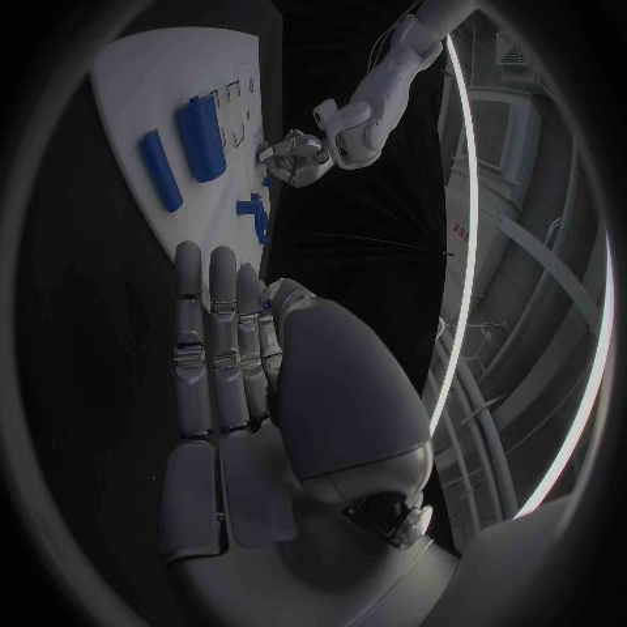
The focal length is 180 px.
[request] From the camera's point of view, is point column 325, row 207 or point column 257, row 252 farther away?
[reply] point column 325, row 207
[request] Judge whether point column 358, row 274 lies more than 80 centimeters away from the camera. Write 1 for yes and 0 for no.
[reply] 1
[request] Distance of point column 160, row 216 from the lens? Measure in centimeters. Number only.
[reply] 10
